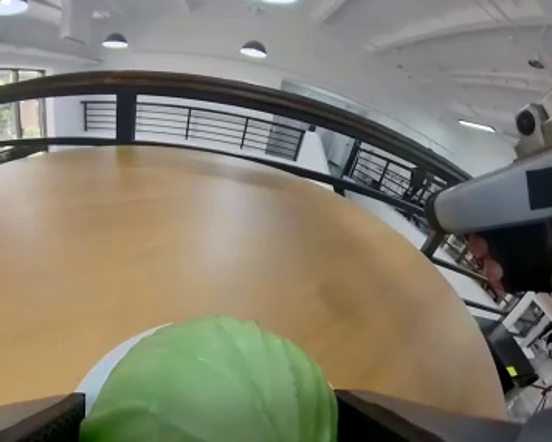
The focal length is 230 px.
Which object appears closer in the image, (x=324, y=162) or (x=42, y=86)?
(x=42, y=86)

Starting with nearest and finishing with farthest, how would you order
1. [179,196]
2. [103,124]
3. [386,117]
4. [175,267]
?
[175,267]
[179,196]
[103,124]
[386,117]

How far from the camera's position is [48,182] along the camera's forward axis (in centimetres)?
28.5

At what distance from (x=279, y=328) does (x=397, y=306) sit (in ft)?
0.52

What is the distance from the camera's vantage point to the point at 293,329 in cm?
16.8

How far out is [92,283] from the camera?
5.50 inches

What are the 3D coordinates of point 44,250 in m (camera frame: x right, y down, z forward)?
(-0.214, 0.016, 0.150)

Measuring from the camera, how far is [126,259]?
178 millimetres

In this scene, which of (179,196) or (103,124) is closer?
(179,196)

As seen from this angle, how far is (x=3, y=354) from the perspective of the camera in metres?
0.06

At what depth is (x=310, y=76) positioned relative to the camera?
6.22 m

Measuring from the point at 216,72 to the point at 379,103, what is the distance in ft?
14.77

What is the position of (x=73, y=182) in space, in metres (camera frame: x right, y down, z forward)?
(-0.329, -0.086, 0.305)

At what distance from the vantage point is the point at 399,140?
0.84m

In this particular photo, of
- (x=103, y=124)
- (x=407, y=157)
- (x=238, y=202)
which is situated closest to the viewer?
(x=238, y=202)

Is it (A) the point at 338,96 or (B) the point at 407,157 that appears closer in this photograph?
(B) the point at 407,157

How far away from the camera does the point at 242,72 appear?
230.33 inches

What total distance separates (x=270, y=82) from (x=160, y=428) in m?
7.14

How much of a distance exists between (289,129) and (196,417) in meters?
7.00

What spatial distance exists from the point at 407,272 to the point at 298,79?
277.70 inches

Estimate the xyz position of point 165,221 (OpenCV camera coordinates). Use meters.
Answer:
(-0.131, -0.004, 0.261)

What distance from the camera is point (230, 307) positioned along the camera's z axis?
0.547 ft

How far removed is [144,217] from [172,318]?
6.44 inches
